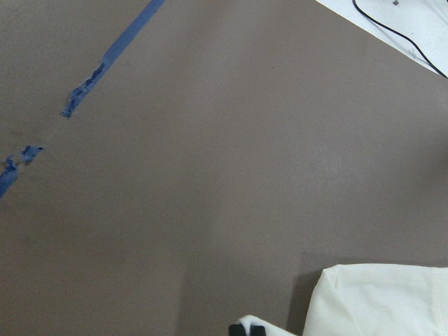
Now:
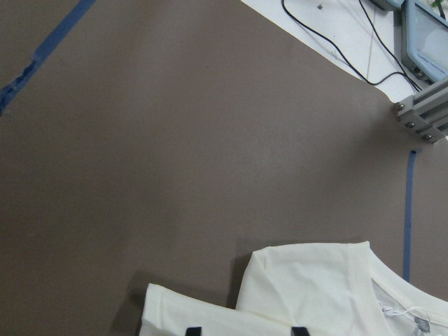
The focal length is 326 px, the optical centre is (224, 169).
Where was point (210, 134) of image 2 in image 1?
[274, 137]
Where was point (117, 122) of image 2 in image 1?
[179, 125]
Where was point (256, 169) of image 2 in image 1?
[324, 176]
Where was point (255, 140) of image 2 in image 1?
[323, 145]
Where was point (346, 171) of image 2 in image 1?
[430, 183]
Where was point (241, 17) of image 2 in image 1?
[310, 14]
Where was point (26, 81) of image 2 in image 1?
[94, 83]
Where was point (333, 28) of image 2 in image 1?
[411, 24]
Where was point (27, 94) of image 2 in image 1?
[95, 96]
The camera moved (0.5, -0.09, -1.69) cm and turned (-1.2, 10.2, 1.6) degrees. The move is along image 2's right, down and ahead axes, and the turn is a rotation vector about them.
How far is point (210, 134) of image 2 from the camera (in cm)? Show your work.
Same point in image 1: (274, 137)
Lens distortion: small
With the camera's turn undone = (274, 137) rotated by (1.2, -10.2, -1.6) degrees = (215, 130)
Parallax in x = 215 - 210 = 5 px, too small to triangulate
Depth by eye ≈ 29.5 cm
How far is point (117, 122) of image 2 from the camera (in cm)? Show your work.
Same point in image 1: (179, 125)
Lens distortion: small
With the camera's turn undone = (179, 125) rotated by (1.2, -10.2, -1.6) degrees = (116, 118)
Parallax in y = 118 - 122 = -4 px, too small to triangulate
Depth by eye ≈ 26.1 cm
